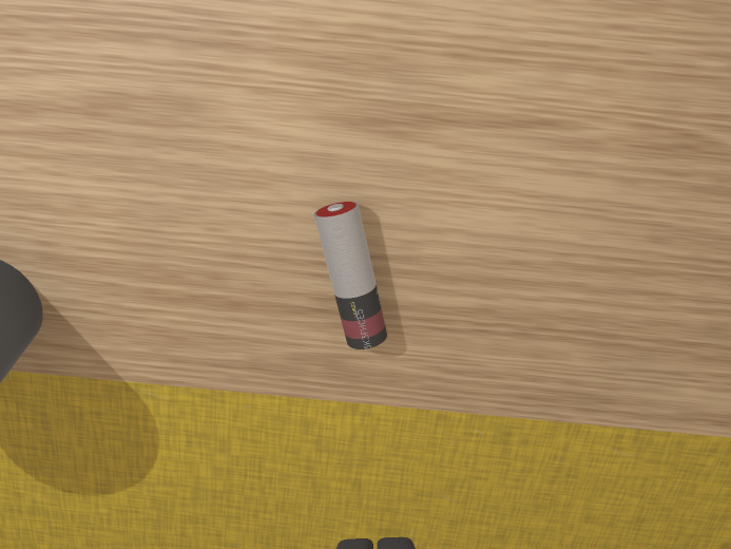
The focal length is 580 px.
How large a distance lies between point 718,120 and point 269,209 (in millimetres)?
206

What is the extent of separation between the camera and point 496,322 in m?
0.30

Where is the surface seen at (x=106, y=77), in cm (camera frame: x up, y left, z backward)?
(8.7, 11.5, -25.8)

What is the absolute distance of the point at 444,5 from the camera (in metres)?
0.24

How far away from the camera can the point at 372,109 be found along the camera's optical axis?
0.26 metres

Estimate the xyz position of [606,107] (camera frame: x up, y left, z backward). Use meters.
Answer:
(0.073, -0.106, -0.256)

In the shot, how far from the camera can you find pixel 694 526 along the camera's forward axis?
1.160 feet

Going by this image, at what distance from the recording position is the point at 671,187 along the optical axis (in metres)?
0.27

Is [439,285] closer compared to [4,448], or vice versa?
[439,285]

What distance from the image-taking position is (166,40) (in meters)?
0.25

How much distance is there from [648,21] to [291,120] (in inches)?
6.14

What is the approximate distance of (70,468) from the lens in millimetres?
352

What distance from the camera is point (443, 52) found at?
0.817ft

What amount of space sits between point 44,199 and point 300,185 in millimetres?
125

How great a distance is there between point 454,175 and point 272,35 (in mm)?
101

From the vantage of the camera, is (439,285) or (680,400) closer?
(439,285)
